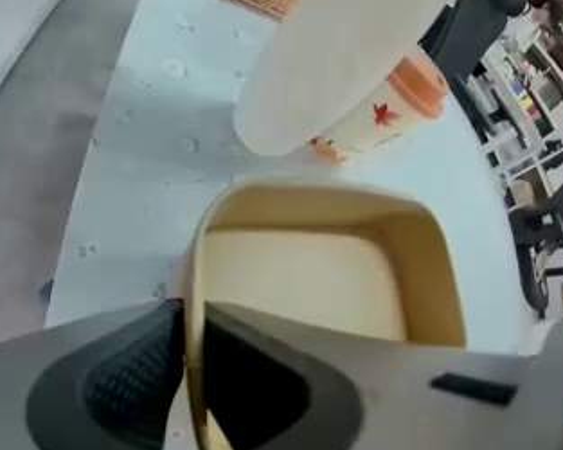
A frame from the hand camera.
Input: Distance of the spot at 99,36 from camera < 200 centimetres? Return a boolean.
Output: True
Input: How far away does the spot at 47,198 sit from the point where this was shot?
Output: 60.6 centimetres.
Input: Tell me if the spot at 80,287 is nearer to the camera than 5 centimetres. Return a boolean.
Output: False
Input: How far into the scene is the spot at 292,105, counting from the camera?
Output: 17.7 centimetres.
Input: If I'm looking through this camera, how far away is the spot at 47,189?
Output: 60.9 centimetres.
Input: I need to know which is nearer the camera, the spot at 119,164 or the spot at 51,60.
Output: The spot at 119,164.
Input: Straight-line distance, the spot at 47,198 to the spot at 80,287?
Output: 75.5 centimetres.
